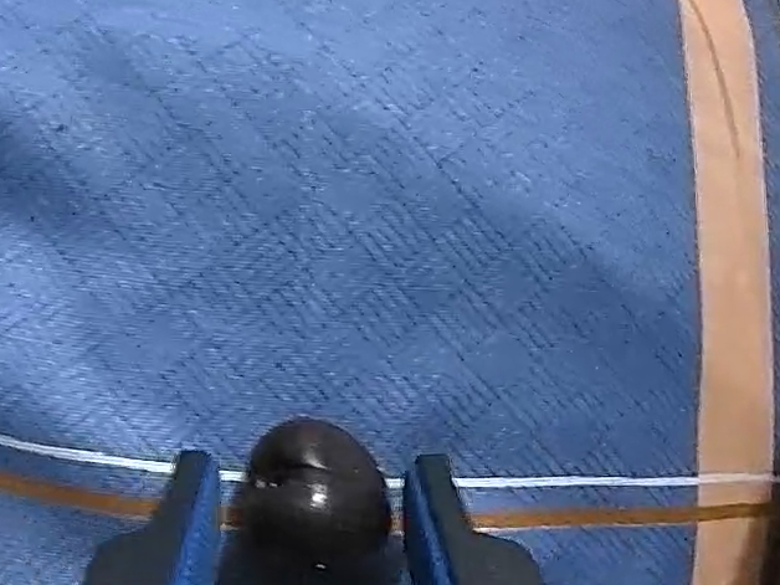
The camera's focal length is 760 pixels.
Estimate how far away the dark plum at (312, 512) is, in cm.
12.4
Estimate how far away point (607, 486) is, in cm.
14.6
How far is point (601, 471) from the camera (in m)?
0.147
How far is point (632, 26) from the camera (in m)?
0.168
